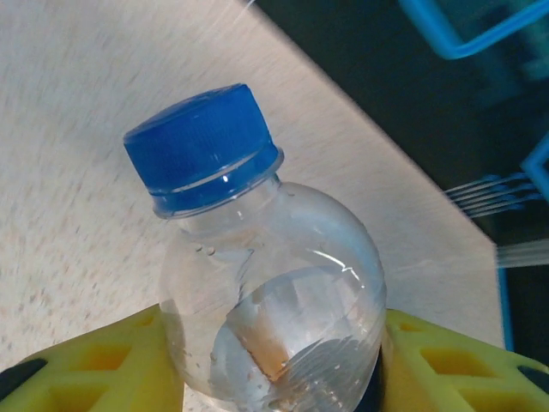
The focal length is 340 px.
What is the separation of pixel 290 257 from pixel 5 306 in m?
0.21

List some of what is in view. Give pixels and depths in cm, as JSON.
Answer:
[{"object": "blue cap", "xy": [206, 146], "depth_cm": 7.5}]

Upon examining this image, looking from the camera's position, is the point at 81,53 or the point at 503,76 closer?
the point at 81,53

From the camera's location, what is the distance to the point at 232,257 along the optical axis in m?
0.08

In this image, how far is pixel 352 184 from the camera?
18.44 inches

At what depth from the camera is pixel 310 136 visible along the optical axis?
1.428ft

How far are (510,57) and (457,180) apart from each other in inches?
10.12

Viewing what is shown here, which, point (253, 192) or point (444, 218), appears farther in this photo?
point (444, 218)

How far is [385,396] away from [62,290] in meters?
0.22

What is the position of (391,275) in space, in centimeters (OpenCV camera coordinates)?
(16.6, 9.9, 47.3)

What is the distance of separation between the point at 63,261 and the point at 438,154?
0.57 meters

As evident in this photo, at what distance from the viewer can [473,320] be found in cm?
60.3

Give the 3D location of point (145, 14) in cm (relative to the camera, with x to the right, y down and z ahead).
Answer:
(-12.5, -18.6, 32.1)

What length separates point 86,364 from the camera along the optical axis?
0.07 m

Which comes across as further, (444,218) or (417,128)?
(444,218)

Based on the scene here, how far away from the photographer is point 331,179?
0.44m

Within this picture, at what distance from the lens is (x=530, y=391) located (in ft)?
0.18

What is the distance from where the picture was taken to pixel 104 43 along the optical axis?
11.28 inches
